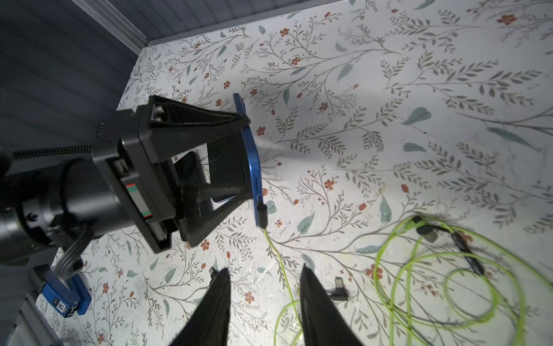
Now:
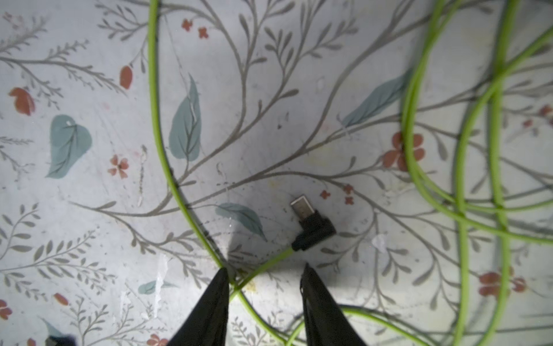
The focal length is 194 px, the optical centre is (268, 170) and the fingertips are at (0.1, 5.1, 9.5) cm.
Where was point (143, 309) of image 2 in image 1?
[253, 277]
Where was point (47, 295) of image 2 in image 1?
[224, 250]
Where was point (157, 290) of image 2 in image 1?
[263, 272]
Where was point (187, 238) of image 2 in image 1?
[286, 259]
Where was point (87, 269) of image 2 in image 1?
[245, 249]
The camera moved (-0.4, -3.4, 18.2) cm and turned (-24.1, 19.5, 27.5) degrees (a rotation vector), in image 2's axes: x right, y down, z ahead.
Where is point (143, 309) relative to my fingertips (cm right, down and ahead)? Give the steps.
Match in image 1: (253, 277)
Lens distortion: small
Without the rotation = (253, 277) rotated by (24.1, -19.5, -27.5) degrees = (221, 201)
Disparity in y = 201 - 309 = -108 px
Pixels from centre = 201 - 170 = 31 px
Depth = (focal length · move down - pixels from centre · move ahead) / disparity = (194 · (-3.4) - 31 · 18.2) / (-108) = (-659.6 - 564.2) / (-108) = -1223.8 / (-108) = 11.3 cm
Right of the camera ≈ -7.3 cm
Down from the camera ≈ 7.6 cm
From the fingertips = (right, down, depth) - fingertips = (-7.3, 7.6, 11.3) - (0.1, 5.1, 9.5) = (-7.4, 2.5, 1.8) cm
Between the fingers? no
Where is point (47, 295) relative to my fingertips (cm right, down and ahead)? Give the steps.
Match in image 1: (224, 250)
Lens distortion: small
Without the rotation = (224, 250) rotated by (24.1, -19.5, -27.5) degrees = (182, 197)
Disparity in x = 182 - 47 = 135 px
Pixels from centre = 182 - 268 = -86 px
Depth = (focal length · move right - pixels from centre · move ahead) / disparity = (194 · (-0.4) - (-86) · 18.2) / 135 = (-77.6 - (-1565.2)) / 135 = 1487.6 / 135 = 11.0 cm
Right of the camera ≈ -12.6 cm
Down from the camera ≈ 6.7 cm
From the fingertips = (right, down, depth) - fingertips = (-12.6, 6.7, 11.0) - (0.1, 5.1, 9.5) = (-12.7, 1.6, 1.5) cm
Between the fingers? no
